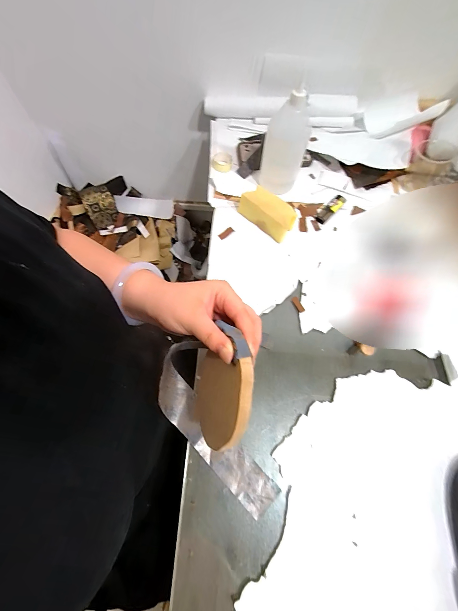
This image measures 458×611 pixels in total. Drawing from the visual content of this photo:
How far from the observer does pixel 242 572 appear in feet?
1.02

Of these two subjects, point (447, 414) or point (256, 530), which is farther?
point (447, 414)

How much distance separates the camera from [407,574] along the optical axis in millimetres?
307

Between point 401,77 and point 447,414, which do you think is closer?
point 447,414

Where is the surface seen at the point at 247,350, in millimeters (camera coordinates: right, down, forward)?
(17, 41, 232)

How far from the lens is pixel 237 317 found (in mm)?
257

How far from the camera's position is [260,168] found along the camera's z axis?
1.831 feet

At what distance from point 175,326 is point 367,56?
67.7cm

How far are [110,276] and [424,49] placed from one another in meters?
0.74

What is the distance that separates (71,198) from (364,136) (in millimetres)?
907

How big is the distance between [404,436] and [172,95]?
873 millimetres

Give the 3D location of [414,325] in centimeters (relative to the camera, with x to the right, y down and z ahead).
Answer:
(30.9, 3.4, 42.6)

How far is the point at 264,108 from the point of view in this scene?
0.60 meters

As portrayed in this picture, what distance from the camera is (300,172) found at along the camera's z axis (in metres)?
0.57

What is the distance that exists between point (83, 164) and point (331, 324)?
3.037ft

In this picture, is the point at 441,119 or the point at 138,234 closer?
the point at 441,119

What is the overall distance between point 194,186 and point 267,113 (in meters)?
0.37

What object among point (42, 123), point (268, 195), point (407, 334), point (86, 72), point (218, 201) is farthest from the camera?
point (42, 123)

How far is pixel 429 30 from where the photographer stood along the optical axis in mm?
460

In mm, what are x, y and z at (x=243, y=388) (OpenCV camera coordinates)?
(12, 71, 221)

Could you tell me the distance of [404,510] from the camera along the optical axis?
335mm

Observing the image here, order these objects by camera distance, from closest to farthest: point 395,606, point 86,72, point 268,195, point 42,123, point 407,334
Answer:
point 395,606, point 407,334, point 268,195, point 86,72, point 42,123

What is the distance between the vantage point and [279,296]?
44.7 centimetres
